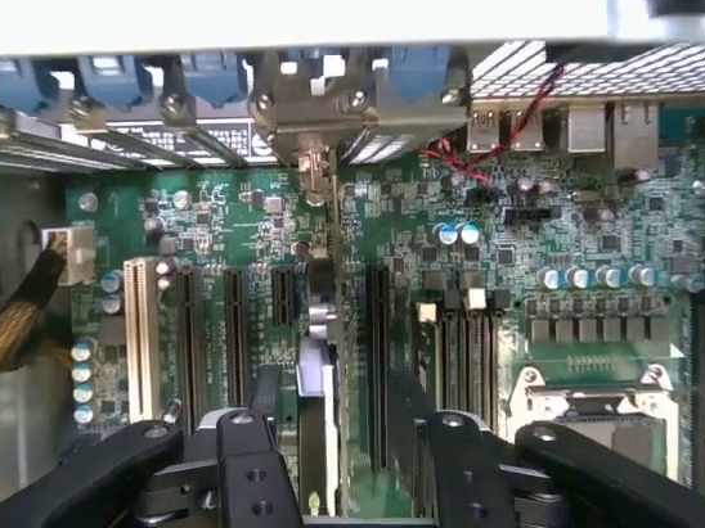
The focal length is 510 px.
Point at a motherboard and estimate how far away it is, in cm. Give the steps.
Pixel: (517, 297)
Edge pixels: (77, 364), (693, 295)
Size in the image = √((693 - 77)² + (364 - 295)²) = 620 px
Real size ≈ 27.3 cm
Depth = focal length × real size / size in the image = 510 × 27.3 / 620 = 22.5 cm
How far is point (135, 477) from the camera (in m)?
0.087
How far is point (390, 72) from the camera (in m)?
0.101
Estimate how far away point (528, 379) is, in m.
0.222
